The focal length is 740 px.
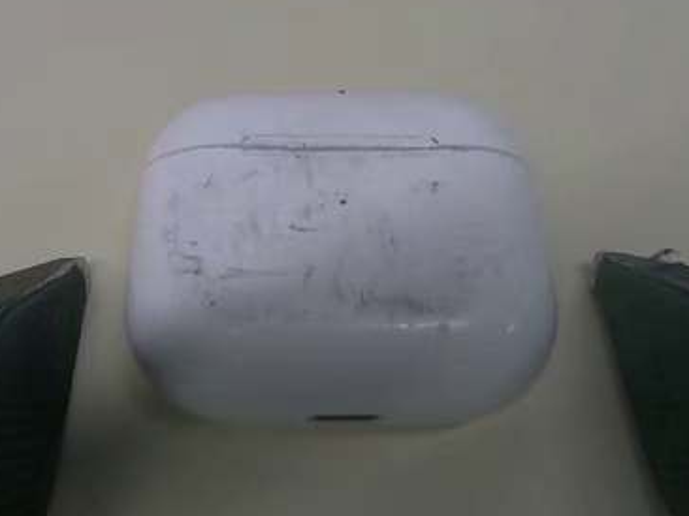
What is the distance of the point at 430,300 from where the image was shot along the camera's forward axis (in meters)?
0.082

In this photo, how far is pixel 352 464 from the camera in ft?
0.297

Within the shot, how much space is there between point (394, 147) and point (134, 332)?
37 millimetres

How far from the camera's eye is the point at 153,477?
0.088 meters

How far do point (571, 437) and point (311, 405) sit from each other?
1.32 inches

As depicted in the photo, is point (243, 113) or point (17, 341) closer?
point (17, 341)

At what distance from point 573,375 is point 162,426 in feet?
0.170

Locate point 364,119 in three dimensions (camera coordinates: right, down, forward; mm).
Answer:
(2, -18, 93)

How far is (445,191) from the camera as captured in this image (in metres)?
0.087

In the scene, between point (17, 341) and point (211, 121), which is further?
point (211, 121)

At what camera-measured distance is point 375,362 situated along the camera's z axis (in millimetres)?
81

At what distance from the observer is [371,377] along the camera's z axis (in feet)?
0.267

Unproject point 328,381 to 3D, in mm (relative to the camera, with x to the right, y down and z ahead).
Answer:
(-2, 13, 81)

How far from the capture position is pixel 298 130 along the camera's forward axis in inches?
3.57

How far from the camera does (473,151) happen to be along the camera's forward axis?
0.090 metres

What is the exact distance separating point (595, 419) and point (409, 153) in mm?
40
